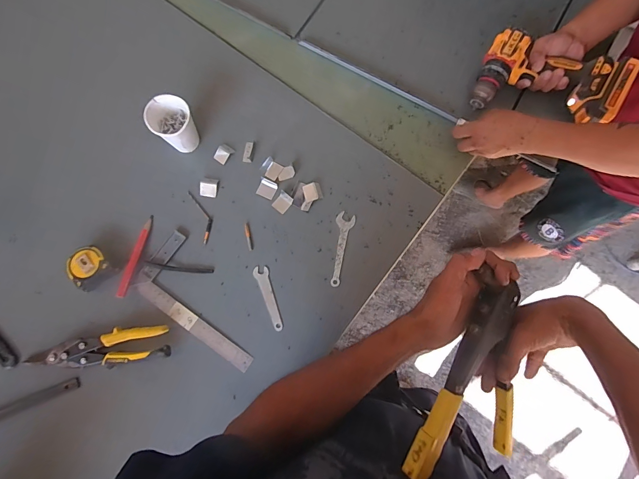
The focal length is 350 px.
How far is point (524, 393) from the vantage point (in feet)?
4.750

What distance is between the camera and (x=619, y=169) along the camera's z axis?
1.729 feet

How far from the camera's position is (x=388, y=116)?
686 mm

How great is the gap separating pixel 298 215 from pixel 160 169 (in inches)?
10.75

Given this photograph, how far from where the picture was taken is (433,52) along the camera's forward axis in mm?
710

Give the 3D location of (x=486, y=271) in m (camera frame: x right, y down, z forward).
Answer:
(0.185, 0.035, 0.386)

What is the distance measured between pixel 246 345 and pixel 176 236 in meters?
0.232

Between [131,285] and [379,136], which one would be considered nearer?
[131,285]

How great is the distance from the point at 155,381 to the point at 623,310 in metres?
1.793

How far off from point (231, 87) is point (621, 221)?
3.081 feet

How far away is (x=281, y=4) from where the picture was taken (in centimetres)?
73.9

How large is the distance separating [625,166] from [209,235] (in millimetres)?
678

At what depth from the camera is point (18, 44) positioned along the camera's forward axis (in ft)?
2.464

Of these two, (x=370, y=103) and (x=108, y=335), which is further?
(x=370, y=103)

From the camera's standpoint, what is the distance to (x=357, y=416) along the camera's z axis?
0.427 metres

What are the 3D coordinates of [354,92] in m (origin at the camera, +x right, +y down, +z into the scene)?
(0.069, -0.292, 0.692)

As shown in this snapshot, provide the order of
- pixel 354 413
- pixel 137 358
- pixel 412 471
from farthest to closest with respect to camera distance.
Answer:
1. pixel 137 358
2. pixel 354 413
3. pixel 412 471

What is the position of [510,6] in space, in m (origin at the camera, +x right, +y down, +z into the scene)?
(0.397, -0.484, 0.721)

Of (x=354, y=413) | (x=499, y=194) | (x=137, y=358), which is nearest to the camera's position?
(x=354, y=413)

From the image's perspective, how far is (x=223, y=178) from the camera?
653 mm

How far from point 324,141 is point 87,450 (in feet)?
2.219

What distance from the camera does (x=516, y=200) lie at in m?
1.562

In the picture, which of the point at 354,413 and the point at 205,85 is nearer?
the point at 354,413
